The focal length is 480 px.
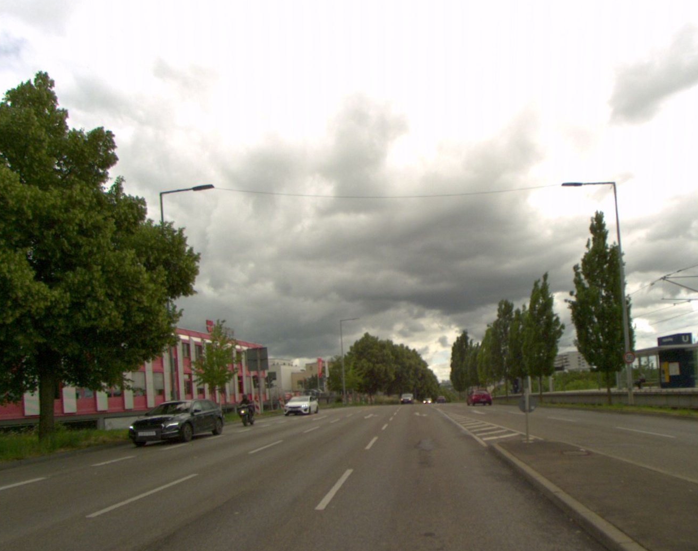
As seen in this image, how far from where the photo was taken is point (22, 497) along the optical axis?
857cm

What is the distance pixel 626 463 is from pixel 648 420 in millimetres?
10302

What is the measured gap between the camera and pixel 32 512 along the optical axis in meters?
7.32

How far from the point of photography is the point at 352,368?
73904 mm

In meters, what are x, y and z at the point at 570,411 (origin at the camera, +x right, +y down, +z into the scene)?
(11.91, 7.05, 23.60)

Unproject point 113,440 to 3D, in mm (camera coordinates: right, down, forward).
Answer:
(-8501, 6080, 18080)

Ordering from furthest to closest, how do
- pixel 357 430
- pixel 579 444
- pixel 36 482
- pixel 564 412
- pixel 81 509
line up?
pixel 564 412, pixel 357 430, pixel 579 444, pixel 36 482, pixel 81 509

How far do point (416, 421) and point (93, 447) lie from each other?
13293mm

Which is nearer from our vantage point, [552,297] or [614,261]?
[614,261]

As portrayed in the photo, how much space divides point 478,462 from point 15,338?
12792 mm

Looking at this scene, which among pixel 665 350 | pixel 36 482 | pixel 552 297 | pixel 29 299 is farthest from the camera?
pixel 552 297

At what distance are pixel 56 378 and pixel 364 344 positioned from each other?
58196 mm

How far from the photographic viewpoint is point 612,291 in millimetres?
24375

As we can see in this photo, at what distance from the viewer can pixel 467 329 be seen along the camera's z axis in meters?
74.2

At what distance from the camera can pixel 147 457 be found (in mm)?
13150

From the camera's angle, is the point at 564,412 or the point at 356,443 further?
the point at 564,412

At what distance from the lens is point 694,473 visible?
7.08 meters

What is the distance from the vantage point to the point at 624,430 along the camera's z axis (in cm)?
1356

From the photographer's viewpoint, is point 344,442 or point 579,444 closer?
point 579,444

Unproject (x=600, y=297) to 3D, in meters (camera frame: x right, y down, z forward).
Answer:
(13.41, 1.05, 24.44)

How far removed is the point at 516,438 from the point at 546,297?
24.5 meters

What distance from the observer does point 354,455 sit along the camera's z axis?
11.3 metres

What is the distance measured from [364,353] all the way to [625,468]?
232ft
